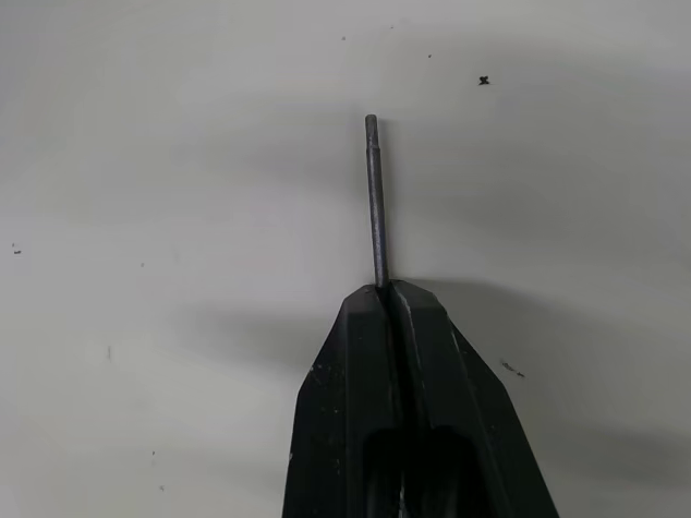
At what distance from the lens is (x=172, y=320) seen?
11.1cm

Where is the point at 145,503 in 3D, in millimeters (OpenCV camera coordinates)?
(-54, 66, 114)

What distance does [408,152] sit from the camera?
0.345 feet

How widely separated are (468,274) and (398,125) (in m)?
0.040

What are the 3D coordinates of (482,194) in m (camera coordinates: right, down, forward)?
(0.033, -0.016, 0.105)

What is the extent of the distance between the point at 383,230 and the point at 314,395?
4.9 cm

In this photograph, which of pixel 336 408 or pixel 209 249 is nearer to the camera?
pixel 336 408

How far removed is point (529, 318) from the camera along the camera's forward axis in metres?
0.105

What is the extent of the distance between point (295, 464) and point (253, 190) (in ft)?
0.226

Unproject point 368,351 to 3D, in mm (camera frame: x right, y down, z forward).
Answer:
(4, 15, 70)

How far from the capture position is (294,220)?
10.7 cm

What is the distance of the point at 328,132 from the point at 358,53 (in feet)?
0.067

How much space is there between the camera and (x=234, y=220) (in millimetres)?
108

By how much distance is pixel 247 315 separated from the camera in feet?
0.358

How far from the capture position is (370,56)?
4.13 inches

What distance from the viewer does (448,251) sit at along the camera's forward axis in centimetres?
10.6

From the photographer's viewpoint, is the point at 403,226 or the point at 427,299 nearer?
the point at 427,299

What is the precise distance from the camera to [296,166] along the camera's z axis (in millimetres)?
106

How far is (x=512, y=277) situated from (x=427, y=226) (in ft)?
0.080

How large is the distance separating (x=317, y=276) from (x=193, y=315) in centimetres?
3.4
